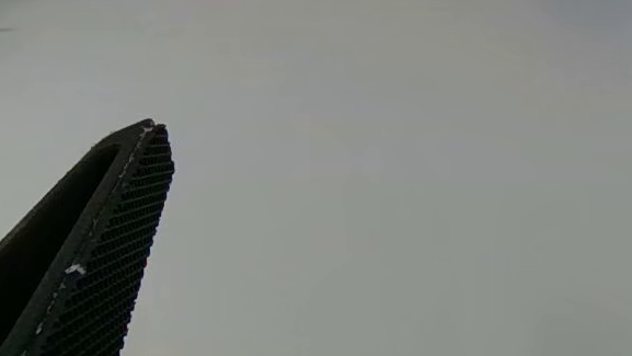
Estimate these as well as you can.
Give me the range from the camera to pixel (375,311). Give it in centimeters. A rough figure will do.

Measured from the camera, pixel (375,311) is 27 centimeters away.

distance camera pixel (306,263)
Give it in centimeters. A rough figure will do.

The camera is separated from pixel (306,263) by 30 centimeters.

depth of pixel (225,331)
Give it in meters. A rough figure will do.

Pixel (225,331) sits 0.28 meters from the camera.

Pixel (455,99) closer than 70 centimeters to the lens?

yes

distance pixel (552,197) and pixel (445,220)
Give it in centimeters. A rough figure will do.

The distance separating pixel (552,197) and pixel (445,220) is roughly 5 centimeters.

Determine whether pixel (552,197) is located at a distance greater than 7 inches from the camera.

yes

